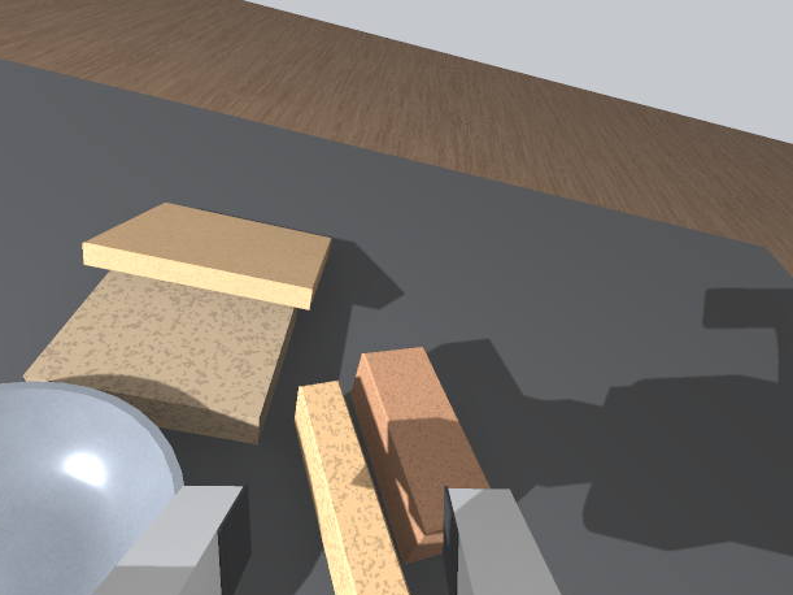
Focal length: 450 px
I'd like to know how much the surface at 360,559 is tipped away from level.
Around 0 degrees.
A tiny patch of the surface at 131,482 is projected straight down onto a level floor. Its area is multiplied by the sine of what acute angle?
Around 42 degrees.
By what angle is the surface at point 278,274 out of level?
Around 18 degrees.
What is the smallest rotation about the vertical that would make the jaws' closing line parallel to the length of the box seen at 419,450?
Around 71 degrees.
